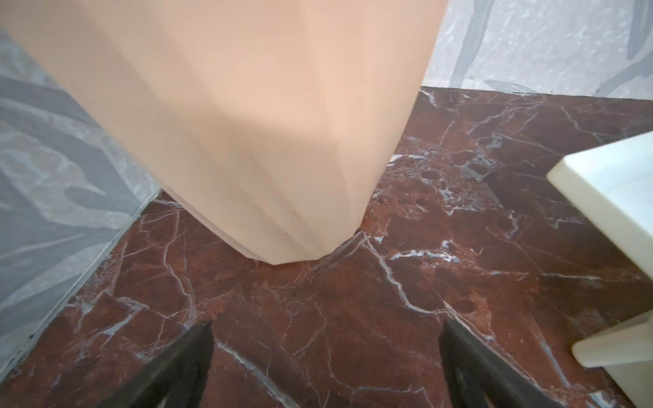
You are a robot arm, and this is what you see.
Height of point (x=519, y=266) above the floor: 0.000 m
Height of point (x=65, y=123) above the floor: 0.065 m
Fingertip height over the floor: 0.073 m
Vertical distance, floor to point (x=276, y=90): 0.147 m
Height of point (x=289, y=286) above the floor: 0.000 m
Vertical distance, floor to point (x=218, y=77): 0.153 m
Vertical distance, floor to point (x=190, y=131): 0.138 m
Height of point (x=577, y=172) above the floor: 0.089 m
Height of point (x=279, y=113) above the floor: 0.140 m
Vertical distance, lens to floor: 0.178 m
